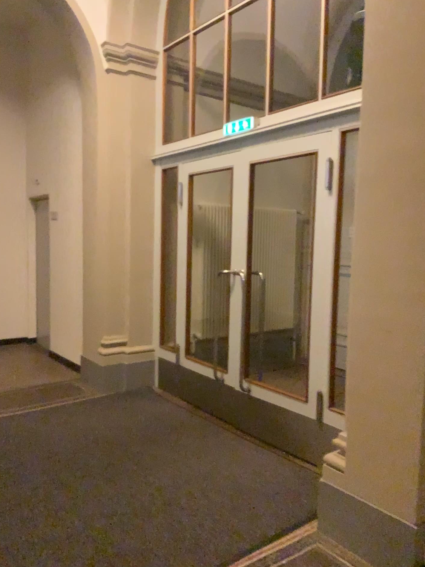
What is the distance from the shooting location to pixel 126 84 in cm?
450

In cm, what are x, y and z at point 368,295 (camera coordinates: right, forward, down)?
(71, 219, 5)

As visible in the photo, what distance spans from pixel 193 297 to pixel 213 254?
0.46 metres

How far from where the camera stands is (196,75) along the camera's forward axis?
4165mm

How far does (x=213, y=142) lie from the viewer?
391 cm

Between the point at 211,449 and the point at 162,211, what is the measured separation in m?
2.33

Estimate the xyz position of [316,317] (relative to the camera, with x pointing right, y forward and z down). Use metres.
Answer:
(0.67, 3.11, 0.22)

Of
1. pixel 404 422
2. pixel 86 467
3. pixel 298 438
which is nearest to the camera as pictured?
pixel 404 422

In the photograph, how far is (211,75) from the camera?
4001 millimetres

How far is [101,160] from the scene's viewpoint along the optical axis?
4641 mm

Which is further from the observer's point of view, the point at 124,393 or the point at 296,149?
the point at 124,393

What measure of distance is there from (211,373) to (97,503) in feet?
5.39

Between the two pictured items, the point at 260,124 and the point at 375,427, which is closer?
the point at 375,427

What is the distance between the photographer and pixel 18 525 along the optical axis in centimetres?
245

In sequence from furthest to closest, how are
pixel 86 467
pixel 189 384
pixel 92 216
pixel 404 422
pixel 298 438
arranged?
pixel 92 216 → pixel 189 384 → pixel 298 438 → pixel 86 467 → pixel 404 422

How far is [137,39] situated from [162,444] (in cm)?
363

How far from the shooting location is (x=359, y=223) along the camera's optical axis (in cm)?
223

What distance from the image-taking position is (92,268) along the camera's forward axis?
474cm

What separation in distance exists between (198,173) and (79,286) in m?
1.67

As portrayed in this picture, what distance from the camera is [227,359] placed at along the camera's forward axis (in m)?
3.90

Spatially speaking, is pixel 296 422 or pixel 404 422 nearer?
pixel 404 422

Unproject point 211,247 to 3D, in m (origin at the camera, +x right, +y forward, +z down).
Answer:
(-0.01, 4.25, -0.32)

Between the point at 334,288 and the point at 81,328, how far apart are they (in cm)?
273
